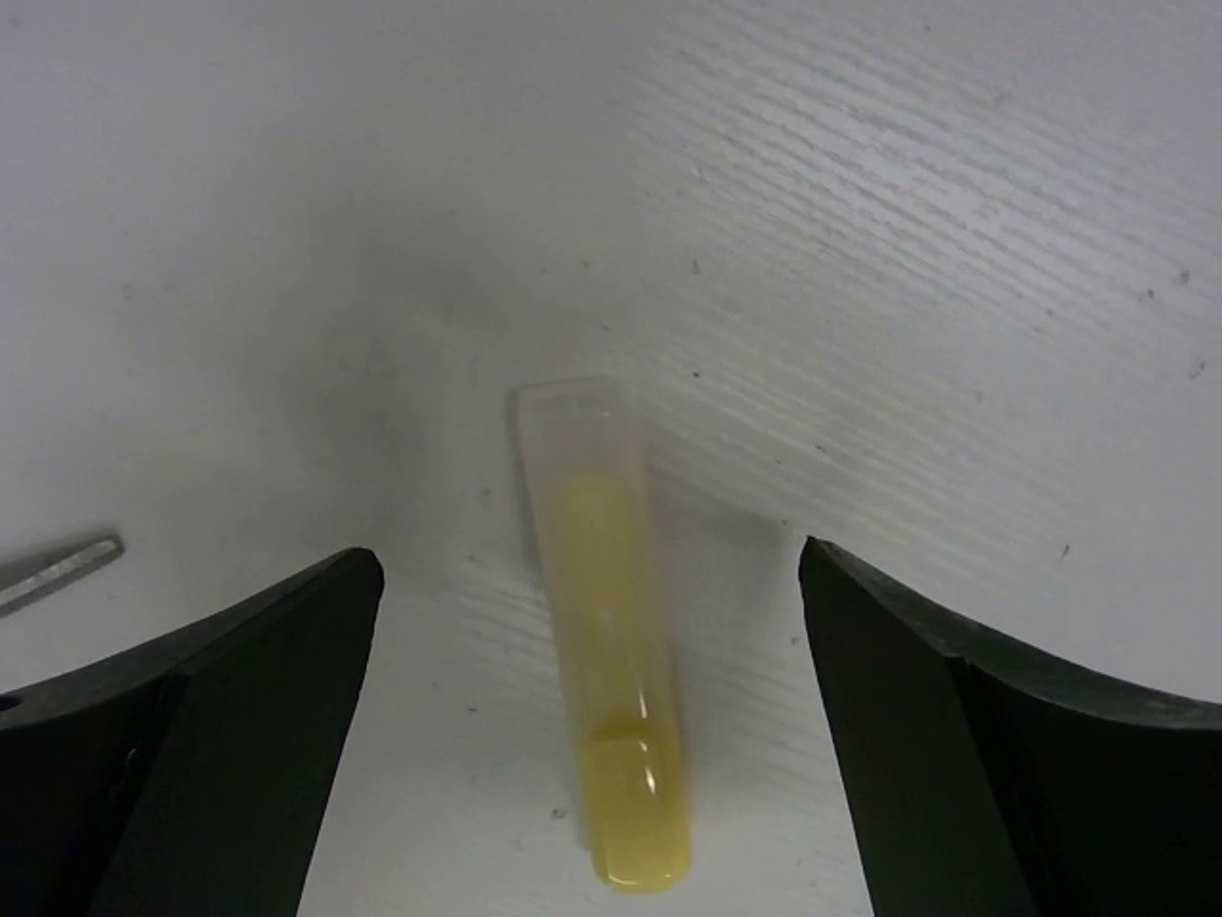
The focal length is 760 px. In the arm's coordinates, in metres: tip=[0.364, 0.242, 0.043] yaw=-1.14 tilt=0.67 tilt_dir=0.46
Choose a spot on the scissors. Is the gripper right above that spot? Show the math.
Scissors: at (41, 574)
Where the gripper would land: (590, 548)
Error right in the picture ≈ -0.125 m
Error up in the picture ≈ -0.007 m
Picture right, in the arm's axes = (cos(yaw), sin(yaw)) = (cos(-1.14), sin(-1.14)) = (0.418, -0.909)
Picture up, in the arm's axes = (-sin(yaw), cos(yaw)) = (0.909, 0.418)
Move = error right × picture right + error up × picture up = -0.125 × (0.418, -0.909) + (-0.007) × (0.909, 0.418) = (-0.059, 0.111) m
Target = tip + move = (0.364, 0.242) + (-0.059, 0.111) = (0.305, 0.353) m
Length of the move = √((-0.059)² + 0.111²) = 0.126 m
Lined up (within 0.02 m)? 0.126 ≥ 0.02, so no
